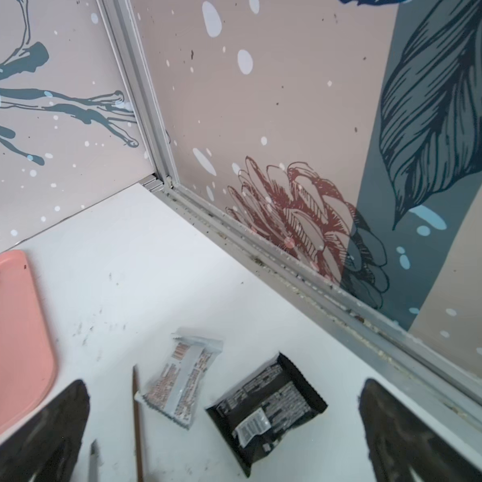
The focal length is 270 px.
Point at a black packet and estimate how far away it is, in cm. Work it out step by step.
Pixel: (266, 407)
Endpoints: (226, 443), (305, 378)
Size in pixels = √((305 − 226)² + (443 − 378)²) = 102 px
True size ≈ 8.1 cm
Depth = focal length × true size / size in pixels = 270 × 8.1 / 102 = 21.4 cm
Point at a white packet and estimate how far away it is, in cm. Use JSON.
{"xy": [184, 380], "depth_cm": 24.4}
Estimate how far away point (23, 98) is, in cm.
44.4
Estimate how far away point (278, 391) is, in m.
0.227
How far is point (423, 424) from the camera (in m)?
0.069
